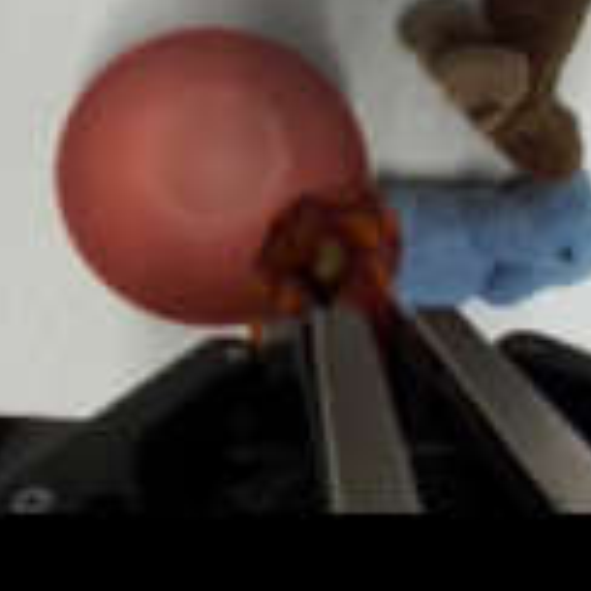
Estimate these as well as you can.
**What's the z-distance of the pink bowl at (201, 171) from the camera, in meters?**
Looks like 0.361m.

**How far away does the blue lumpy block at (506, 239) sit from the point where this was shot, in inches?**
Approximately 13.6in.

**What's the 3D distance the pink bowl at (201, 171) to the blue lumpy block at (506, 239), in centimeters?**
It comes to 18.3cm.

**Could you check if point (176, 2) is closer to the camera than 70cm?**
Yes

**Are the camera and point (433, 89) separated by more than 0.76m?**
No

